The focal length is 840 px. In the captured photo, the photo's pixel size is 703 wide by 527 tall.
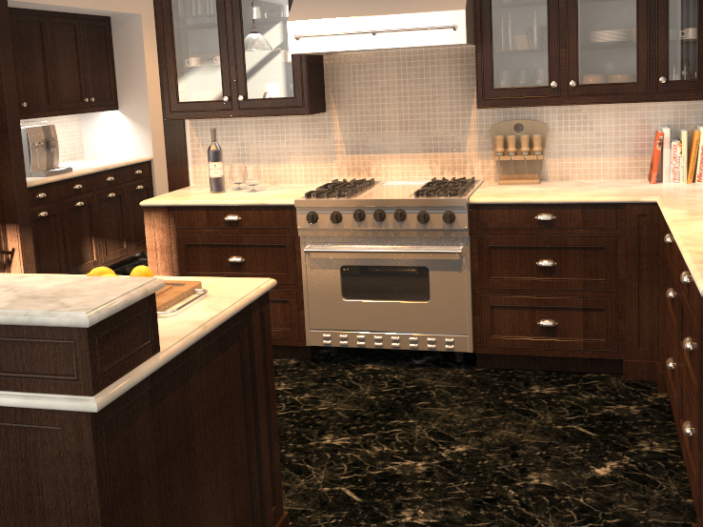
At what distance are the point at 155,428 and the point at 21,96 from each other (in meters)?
4.86

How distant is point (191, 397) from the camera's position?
2.29 m

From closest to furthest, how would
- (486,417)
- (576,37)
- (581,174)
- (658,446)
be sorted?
1. (658,446)
2. (486,417)
3. (576,37)
4. (581,174)

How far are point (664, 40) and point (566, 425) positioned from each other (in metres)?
1.94

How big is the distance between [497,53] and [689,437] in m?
2.18

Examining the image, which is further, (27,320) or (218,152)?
(218,152)

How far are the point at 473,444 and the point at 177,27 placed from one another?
9.37ft

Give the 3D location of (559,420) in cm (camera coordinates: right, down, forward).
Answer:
(92, 69, 377)

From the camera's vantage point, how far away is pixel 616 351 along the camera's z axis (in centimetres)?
420

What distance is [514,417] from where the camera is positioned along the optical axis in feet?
12.5

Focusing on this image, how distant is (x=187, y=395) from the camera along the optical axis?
2.26 metres

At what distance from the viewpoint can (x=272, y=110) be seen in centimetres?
471

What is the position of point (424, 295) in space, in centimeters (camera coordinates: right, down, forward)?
(38, 17, 440)

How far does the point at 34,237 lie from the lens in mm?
6021

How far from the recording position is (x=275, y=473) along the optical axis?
285 centimetres

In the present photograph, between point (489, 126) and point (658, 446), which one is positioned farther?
point (489, 126)

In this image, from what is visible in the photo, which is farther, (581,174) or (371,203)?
(581,174)

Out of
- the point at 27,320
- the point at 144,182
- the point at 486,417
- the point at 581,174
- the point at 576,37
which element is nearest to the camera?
the point at 27,320

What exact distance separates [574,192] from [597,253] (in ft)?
1.11

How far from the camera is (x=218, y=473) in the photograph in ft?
8.09

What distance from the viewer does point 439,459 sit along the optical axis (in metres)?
3.46

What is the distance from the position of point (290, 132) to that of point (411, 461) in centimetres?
231

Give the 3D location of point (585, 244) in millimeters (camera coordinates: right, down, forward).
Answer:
(1144, -95, 4116)
